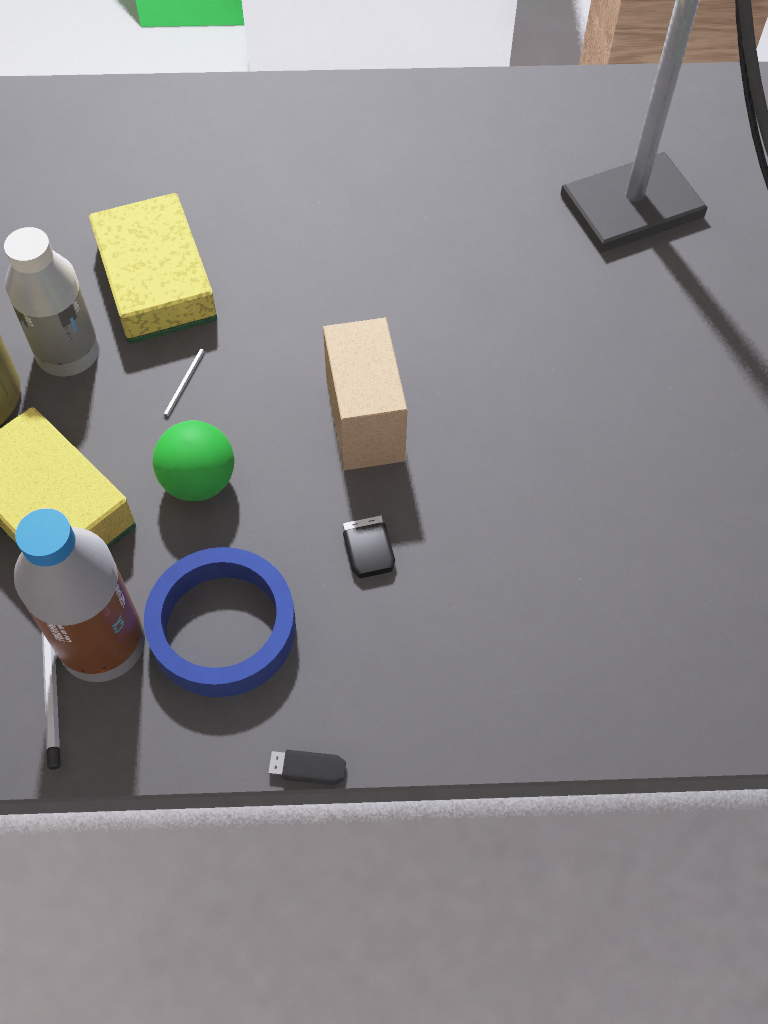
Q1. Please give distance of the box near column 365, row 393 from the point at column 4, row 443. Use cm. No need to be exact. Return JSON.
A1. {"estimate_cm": 25}

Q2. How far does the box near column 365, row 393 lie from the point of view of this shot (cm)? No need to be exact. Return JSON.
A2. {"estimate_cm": 79}

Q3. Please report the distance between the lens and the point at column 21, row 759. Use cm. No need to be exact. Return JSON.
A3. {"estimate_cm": 73}

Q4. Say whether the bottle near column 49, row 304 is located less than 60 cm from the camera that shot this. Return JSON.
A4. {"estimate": false}

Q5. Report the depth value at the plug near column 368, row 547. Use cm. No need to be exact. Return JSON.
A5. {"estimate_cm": 80}

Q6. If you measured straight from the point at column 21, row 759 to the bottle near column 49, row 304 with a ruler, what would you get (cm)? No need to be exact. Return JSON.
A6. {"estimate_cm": 31}

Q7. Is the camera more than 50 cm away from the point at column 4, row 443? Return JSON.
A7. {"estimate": true}

